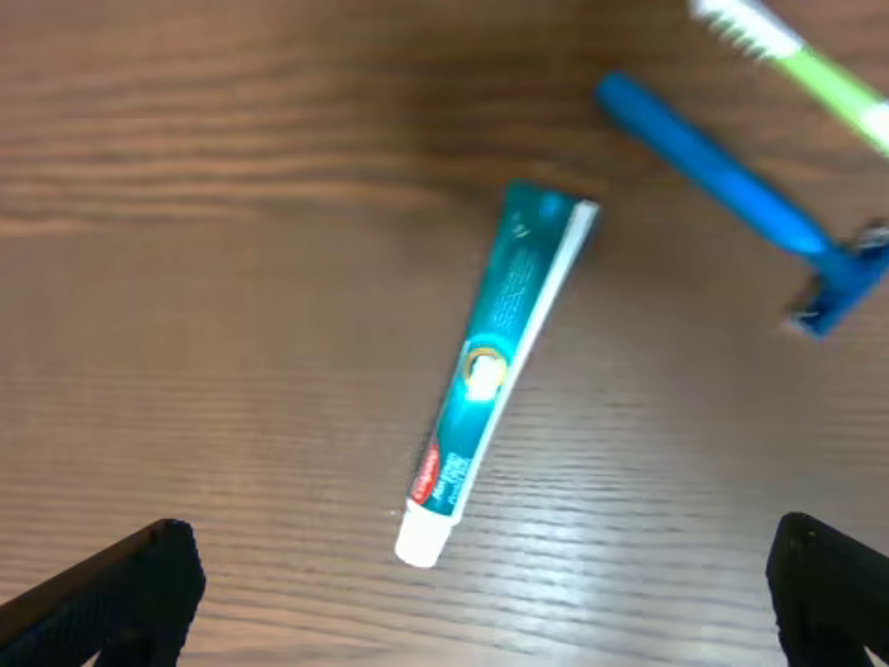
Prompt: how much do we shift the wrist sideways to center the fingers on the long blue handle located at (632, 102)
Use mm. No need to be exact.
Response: 56mm to the right

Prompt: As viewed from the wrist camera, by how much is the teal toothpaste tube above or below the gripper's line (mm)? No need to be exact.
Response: 12mm up

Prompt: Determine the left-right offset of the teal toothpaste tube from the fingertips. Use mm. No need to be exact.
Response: 27mm to the right

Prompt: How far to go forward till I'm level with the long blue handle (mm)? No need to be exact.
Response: 147mm

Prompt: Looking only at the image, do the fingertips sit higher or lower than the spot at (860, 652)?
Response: higher

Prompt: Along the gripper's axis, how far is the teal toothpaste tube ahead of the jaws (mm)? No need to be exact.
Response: 138mm

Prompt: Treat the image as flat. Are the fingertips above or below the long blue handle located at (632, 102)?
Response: below

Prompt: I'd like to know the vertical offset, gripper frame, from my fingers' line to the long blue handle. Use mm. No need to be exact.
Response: 53mm up

